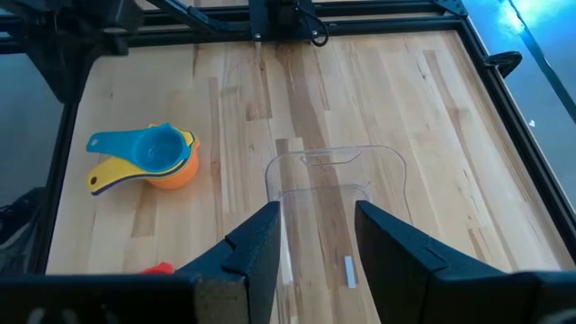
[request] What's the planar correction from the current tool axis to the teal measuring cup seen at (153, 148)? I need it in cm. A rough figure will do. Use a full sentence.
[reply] To line the gripper up with the teal measuring cup seen at (153, 148) in its own frame, it should move 20cm to the left and 7cm down.
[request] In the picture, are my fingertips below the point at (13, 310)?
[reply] No.
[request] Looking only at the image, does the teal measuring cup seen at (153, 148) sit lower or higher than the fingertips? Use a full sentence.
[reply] In the image, the teal measuring cup seen at (153, 148) appears higher than the fingertips.
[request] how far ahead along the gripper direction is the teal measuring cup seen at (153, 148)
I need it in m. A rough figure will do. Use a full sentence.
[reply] Along the gripper's pointing direction, the teal measuring cup seen at (153, 148) lies ahead of the fingertips by 0.28m.
